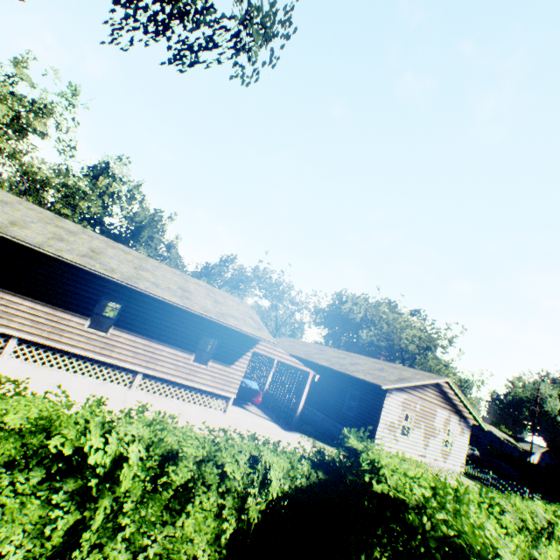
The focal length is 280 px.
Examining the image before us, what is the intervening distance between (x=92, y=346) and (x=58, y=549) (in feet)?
34.1

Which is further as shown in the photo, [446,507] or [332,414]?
[332,414]

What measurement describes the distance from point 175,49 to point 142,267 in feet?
33.2

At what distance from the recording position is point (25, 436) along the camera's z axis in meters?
3.59

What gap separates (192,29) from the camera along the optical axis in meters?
8.65

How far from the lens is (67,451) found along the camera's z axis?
3447 mm

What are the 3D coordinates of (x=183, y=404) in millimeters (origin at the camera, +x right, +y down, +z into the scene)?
(-4886, 6300, 14148)

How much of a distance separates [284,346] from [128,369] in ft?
61.6

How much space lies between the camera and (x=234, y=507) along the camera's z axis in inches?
188

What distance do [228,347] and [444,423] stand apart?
16807mm

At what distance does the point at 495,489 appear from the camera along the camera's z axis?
23.4 m

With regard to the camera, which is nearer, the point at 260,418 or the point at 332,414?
the point at 260,418

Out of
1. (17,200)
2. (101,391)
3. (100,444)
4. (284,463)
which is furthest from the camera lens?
(17,200)

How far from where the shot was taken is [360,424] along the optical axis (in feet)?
59.5

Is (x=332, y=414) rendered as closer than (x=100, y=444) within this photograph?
No

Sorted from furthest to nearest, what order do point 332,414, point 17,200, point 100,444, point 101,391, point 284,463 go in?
point 332,414, point 17,200, point 101,391, point 284,463, point 100,444

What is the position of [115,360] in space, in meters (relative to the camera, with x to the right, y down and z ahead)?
(-7.57, 3.69, 12.91)

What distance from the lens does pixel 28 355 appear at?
11.5m

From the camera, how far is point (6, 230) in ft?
34.7

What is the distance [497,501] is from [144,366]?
47.0ft

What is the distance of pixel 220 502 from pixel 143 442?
1.72m

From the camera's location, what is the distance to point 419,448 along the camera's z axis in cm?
1886

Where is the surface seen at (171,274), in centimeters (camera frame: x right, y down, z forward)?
(-678, -35, 1742)
